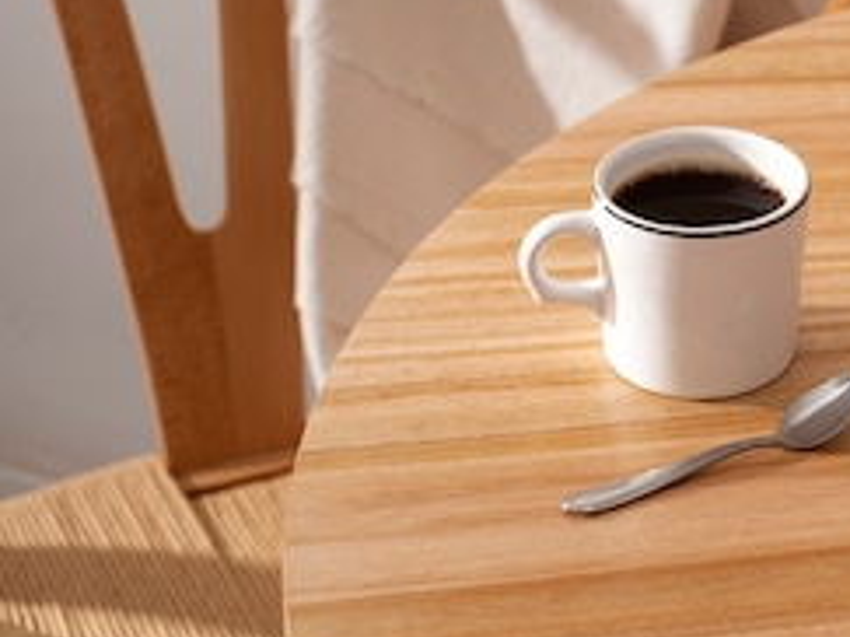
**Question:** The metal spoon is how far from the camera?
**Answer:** 1.26m

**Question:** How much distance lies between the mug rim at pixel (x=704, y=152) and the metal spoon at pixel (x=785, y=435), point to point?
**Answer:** 0.12m

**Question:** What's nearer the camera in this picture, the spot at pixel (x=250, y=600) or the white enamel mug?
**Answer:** The white enamel mug

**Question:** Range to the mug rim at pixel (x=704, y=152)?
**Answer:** 1.32m

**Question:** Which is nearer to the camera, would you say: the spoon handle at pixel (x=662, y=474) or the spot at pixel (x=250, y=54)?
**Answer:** The spoon handle at pixel (x=662, y=474)

